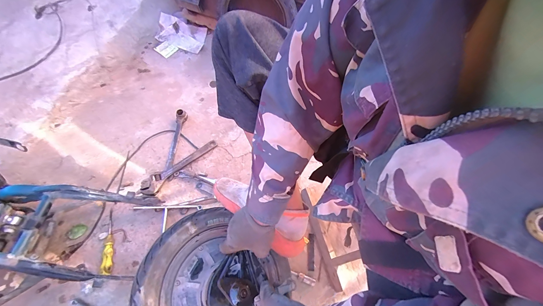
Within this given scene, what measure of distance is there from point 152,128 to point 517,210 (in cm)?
99.9

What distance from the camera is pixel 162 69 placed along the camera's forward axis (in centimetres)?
107.9

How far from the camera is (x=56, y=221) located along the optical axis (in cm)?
73.0

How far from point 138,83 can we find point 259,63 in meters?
0.850

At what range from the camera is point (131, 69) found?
3.563 feet

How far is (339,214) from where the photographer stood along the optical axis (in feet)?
1.256

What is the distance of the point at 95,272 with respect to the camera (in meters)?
0.683

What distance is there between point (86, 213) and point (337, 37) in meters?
0.889

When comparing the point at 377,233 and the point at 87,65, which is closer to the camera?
the point at 377,233

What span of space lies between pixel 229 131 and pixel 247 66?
1.722ft

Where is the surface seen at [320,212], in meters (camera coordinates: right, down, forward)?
(0.080, 0.097, 0.393)

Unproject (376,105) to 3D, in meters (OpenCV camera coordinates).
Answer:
(0.092, -0.042, 0.211)

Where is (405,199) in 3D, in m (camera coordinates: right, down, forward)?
(0.076, 0.026, 0.135)

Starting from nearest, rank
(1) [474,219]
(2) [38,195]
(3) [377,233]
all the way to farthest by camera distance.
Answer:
(1) [474,219] → (3) [377,233] → (2) [38,195]

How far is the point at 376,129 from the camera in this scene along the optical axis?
197mm

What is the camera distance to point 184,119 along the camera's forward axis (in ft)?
3.005

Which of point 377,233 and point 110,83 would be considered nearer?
point 377,233

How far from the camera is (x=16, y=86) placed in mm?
921

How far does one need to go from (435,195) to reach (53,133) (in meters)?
1.175

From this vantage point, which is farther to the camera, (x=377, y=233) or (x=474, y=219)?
(x=377, y=233)

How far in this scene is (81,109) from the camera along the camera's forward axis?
949 mm

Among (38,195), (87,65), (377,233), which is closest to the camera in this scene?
(377,233)

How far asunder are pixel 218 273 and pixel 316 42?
1.409 ft
